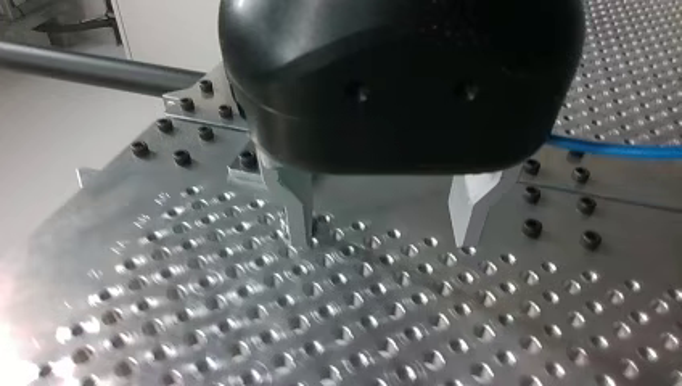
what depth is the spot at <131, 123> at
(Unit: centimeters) around 161.0 cm
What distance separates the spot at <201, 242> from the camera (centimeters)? around 25.6 cm
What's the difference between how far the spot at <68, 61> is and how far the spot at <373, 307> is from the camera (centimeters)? around 24.7 cm
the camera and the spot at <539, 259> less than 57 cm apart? yep
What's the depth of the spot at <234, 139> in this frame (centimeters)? around 32.9 cm
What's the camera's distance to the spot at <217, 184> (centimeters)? around 29.3 cm
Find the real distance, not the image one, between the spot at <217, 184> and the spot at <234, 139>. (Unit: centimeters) around 4.8 cm
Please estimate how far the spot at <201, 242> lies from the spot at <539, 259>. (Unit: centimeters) around 17.6 cm
